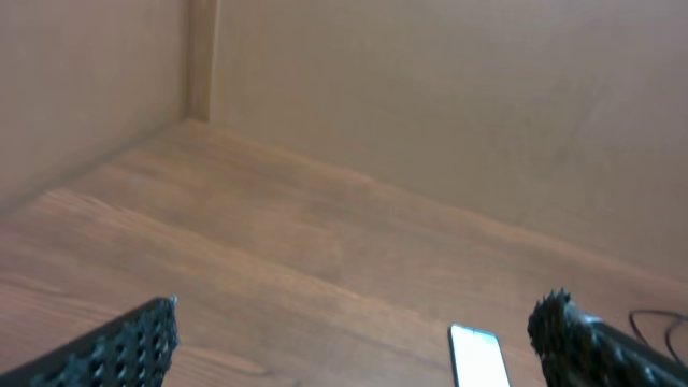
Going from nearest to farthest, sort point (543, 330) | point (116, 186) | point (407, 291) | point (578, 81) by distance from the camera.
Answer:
1. point (543, 330)
2. point (407, 291)
3. point (116, 186)
4. point (578, 81)

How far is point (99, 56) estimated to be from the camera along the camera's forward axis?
2.036ft

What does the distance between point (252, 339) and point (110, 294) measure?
0.639 ft

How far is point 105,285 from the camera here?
0.46 metres

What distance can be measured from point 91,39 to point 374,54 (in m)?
0.52

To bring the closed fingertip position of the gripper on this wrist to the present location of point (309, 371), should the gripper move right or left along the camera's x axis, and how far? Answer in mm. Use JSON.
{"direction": "left", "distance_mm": 43}

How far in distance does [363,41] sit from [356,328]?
56.1 cm

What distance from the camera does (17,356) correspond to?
1.208 feet

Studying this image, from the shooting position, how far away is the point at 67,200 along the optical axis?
0.56m

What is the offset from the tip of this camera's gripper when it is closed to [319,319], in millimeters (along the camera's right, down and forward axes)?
(-35, 144, 397)

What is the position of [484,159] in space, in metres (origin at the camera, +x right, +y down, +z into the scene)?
(0.314, -0.078, 0.787)

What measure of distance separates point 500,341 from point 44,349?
1.943 feet

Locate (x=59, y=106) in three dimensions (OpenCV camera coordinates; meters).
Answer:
(-0.477, -0.146, 0.577)

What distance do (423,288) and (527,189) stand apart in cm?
39.1

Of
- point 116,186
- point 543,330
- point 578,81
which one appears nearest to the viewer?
point 543,330

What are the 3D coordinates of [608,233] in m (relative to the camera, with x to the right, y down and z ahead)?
(0.610, 0.092, 0.799)

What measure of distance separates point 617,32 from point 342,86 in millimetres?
526

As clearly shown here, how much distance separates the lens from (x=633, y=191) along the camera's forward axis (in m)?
0.74

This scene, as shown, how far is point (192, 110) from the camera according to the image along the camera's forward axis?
0.90 meters

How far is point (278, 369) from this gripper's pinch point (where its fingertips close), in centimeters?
37.9

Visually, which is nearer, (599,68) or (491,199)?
(599,68)

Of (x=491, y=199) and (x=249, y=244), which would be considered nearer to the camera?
(x=249, y=244)

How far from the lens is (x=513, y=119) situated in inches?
28.90

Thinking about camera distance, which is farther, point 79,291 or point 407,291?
point 407,291

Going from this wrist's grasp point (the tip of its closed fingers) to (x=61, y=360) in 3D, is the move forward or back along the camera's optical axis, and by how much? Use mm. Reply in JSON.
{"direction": "back", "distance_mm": 31}

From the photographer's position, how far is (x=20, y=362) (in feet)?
1.20

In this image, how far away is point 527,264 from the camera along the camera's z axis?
2.336 feet
